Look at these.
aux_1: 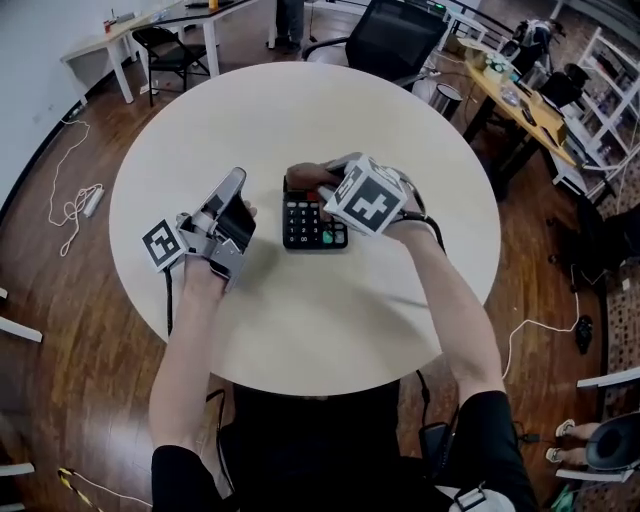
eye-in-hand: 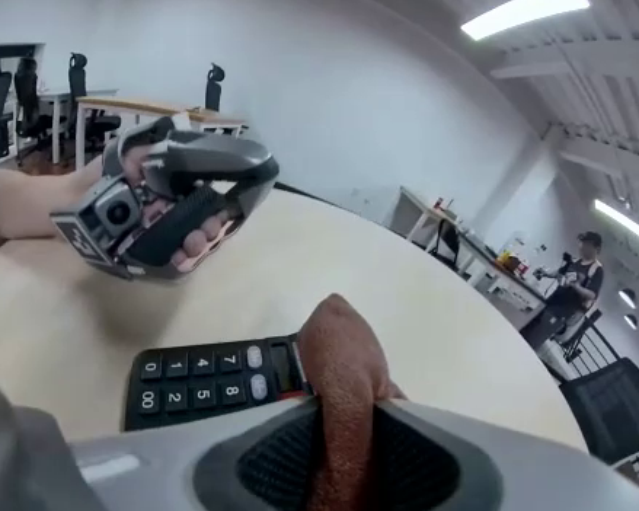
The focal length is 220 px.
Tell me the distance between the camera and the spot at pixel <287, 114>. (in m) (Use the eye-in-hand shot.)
Around 2.7 m.
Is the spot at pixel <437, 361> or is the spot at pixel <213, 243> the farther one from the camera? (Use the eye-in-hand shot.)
The spot at pixel <437, 361>.
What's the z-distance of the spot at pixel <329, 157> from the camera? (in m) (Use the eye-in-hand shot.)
Around 2.9 m.
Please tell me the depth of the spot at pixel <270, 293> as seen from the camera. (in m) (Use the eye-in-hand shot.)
Around 0.2 m.
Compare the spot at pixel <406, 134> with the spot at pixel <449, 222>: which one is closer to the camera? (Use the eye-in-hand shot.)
The spot at pixel <449, 222>.
